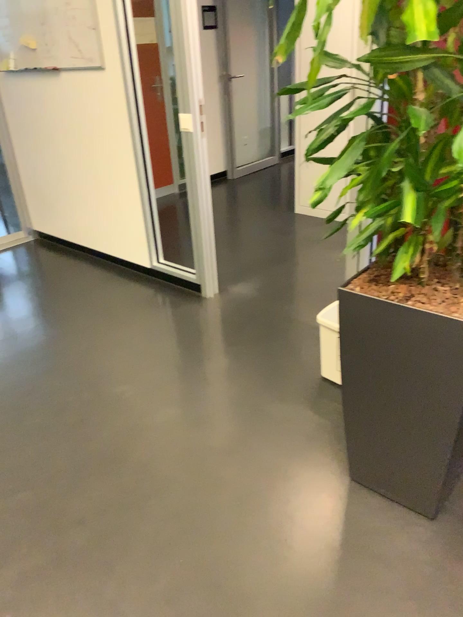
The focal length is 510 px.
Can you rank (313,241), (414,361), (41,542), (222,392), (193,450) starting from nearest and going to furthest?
1. (414,361)
2. (41,542)
3. (193,450)
4. (222,392)
5. (313,241)

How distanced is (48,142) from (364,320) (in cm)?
304

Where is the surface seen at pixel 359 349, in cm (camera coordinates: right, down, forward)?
(38, 14, 152)

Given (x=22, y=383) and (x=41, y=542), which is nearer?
(x=41, y=542)

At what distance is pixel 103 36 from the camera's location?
2.89 meters

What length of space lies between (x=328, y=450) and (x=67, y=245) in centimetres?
293

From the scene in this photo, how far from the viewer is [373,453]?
1661mm

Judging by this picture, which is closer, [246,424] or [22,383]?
[246,424]

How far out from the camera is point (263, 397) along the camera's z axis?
2248 millimetres

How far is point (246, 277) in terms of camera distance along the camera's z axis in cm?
338

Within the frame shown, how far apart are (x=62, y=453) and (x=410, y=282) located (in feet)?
4.71

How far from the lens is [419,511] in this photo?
1625 mm

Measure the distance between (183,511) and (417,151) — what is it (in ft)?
4.32

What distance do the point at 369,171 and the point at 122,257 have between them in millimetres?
2503

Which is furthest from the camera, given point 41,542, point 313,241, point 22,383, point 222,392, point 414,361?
point 313,241

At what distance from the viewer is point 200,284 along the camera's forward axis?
3146 mm

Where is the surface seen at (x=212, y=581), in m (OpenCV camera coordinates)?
(-0.05, 0.80, 1.48)

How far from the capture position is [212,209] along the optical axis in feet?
14.7

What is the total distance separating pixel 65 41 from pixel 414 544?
10.5 feet

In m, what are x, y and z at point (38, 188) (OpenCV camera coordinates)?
(-1.51, -0.90, 4.04)

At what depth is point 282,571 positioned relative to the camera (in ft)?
4.92

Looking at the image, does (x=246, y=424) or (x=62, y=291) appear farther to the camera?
(x=62, y=291)

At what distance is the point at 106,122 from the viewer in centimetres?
319
